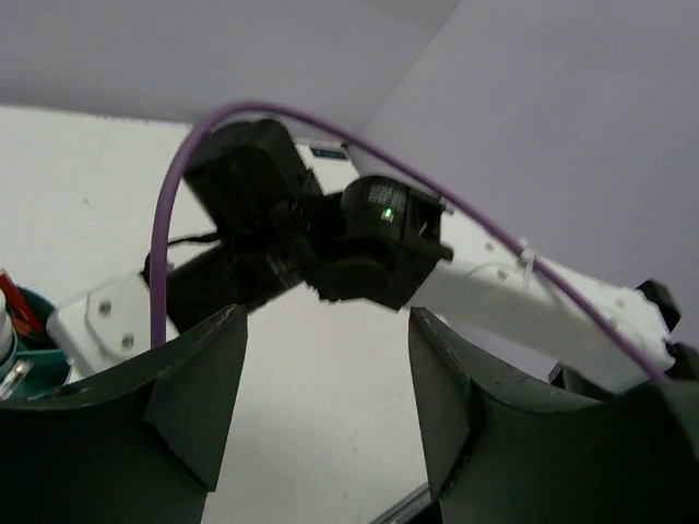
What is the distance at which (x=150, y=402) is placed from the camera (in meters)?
0.078

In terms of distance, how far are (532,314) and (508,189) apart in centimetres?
58.9

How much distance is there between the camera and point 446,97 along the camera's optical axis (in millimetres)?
888

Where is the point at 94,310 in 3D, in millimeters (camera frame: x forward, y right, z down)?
(213, -124, 22)

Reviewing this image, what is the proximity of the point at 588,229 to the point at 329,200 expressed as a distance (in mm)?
604

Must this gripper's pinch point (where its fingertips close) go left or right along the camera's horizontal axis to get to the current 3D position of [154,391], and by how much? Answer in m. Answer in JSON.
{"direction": "left", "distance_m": 0.030}

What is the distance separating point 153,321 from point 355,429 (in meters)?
0.458

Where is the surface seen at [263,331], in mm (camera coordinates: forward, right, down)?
(623, -112, 94)

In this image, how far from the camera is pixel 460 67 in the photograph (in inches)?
33.71

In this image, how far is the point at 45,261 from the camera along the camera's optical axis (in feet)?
1.670

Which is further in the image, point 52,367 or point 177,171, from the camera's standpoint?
point 52,367

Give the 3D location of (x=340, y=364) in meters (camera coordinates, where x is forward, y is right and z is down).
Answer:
(0.666, -0.001, 0.152)

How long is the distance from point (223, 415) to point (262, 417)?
0.456 metres

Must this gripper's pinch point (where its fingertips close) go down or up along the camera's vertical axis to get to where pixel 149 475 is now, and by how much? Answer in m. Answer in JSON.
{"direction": "down", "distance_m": 0.022}

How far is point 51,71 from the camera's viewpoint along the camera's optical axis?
609 mm

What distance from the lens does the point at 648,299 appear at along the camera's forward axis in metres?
0.312

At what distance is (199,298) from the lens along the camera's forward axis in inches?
11.26

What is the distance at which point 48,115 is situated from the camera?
0.628m

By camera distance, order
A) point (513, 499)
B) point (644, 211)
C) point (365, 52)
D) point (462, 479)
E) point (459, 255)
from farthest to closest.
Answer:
1. point (365, 52)
2. point (644, 211)
3. point (459, 255)
4. point (462, 479)
5. point (513, 499)

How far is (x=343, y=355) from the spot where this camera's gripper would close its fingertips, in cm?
54.4

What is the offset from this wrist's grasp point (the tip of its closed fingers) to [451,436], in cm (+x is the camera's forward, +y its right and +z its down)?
(-5.9, 2.9, 1.9)

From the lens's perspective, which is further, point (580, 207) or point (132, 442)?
point (580, 207)

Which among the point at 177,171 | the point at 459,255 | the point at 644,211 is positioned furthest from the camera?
the point at 644,211

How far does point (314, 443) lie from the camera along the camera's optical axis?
1.863 ft

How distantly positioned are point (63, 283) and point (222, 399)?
0.486 meters

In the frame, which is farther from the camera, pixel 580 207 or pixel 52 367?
pixel 580 207

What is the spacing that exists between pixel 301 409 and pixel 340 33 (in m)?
0.661
